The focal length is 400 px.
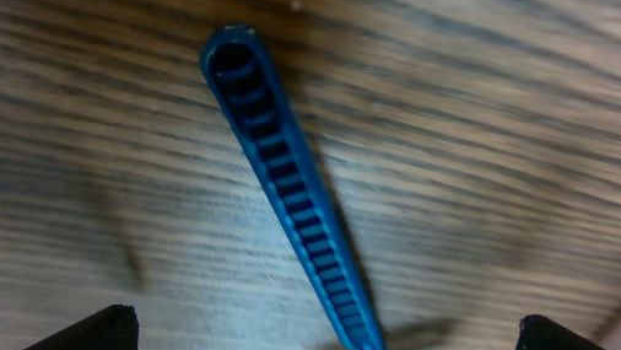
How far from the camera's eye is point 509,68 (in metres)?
0.074

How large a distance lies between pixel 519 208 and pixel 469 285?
2.6cm

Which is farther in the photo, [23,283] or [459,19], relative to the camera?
[23,283]

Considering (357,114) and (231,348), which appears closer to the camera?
(357,114)

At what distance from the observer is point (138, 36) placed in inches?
2.77

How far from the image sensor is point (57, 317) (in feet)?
0.352

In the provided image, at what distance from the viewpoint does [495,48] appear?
0.237ft

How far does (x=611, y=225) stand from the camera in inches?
3.73

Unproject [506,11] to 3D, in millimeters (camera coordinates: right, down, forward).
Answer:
(34, -29, 69)

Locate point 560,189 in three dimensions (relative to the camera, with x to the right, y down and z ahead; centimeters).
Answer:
(5.8, 0.3, 8.9)

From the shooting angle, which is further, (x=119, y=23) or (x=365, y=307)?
(x=365, y=307)

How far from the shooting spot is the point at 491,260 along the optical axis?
0.100 meters

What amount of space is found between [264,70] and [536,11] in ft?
0.160

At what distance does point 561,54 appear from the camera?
0.073 meters

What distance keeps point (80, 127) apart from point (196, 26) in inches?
1.23

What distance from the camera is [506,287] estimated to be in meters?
0.105

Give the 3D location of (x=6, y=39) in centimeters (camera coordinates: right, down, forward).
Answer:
(-5.2, -2.3, 7.0)

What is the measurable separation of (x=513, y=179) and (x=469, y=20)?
0.038 metres

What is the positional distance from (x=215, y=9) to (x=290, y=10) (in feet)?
0.041

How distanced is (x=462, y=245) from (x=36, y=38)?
0.098m

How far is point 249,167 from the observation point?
84 mm
